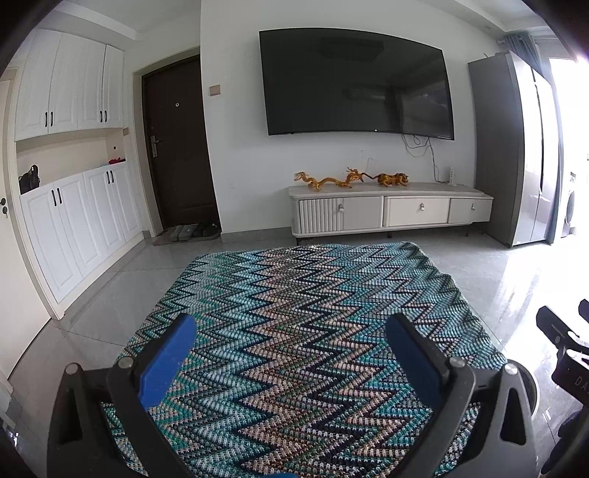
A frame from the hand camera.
depth to the surface at (x=111, y=317) = 1064 mm
more distant of the surface at (x=199, y=426) / the surface at (x=338, y=127) = The surface at (x=338, y=127)
depth at the surface at (x=320, y=205) = 1440 mm
the surface at (x=435, y=127) depth value = 1397 mm
